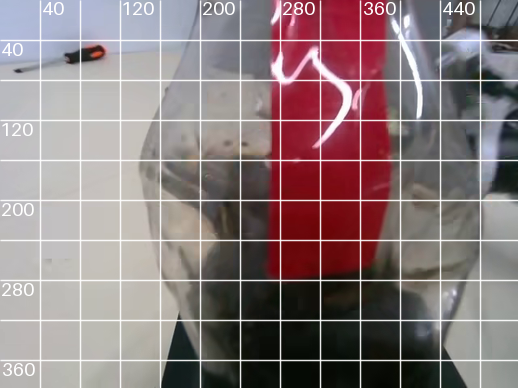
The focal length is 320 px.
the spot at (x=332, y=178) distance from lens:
86 millimetres
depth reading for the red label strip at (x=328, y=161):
86 millimetres
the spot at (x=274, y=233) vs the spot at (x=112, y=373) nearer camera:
The spot at (x=274, y=233)
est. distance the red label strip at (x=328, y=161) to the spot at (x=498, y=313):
239 millimetres
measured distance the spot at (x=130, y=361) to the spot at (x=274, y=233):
146 millimetres
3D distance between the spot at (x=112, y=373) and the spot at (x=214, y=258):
123 millimetres
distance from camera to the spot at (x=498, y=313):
234 millimetres
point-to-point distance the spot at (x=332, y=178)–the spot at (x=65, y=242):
224 millimetres
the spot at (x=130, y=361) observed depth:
176 millimetres
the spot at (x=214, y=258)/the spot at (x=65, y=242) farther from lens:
The spot at (x=65, y=242)
